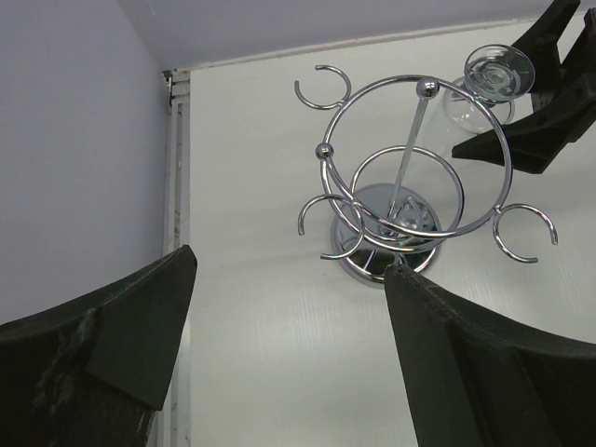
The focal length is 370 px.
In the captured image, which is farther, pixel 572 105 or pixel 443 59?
pixel 443 59

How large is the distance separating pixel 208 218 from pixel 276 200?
10.3 cm

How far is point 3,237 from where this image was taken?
0.29 metres

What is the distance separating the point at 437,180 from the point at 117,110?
0.46 m

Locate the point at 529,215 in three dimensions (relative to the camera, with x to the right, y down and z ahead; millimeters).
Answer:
(316, -17, 498)

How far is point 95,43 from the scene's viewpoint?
17.75 inches

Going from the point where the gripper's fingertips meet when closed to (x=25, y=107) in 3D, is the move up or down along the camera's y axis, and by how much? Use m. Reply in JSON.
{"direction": "up", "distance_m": 0.128}

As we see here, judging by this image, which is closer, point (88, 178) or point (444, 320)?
point (444, 320)

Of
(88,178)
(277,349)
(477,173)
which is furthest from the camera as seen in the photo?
(477,173)

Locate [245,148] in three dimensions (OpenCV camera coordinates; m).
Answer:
(-0.086, -0.124, 0.572)

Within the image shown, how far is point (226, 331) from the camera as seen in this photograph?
480 millimetres

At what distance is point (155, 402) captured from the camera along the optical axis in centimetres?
11.4

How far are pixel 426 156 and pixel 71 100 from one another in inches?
18.19

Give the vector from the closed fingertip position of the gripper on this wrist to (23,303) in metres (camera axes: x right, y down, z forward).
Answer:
(-0.223, 0.043, 0.149)

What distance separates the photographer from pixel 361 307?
0.48 metres

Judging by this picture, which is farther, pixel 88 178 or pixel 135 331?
pixel 88 178

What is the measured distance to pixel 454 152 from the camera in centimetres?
35.5

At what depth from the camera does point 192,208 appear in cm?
54.4

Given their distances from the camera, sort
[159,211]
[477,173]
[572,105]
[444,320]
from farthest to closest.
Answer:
[159,211], [477,173], [572,105], [444,320]

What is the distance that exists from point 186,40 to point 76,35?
0.22 meters

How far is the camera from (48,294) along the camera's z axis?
1.072 feet

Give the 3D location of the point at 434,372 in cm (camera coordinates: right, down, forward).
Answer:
(3.5, 3.8, 9.6)

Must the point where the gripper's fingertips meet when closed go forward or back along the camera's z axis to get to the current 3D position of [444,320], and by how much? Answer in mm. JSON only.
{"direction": "back", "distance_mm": 61}

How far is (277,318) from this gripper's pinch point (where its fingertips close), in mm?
347

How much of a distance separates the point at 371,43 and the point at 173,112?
1.183 feet

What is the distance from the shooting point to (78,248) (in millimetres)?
374

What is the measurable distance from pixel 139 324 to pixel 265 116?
1.733ft
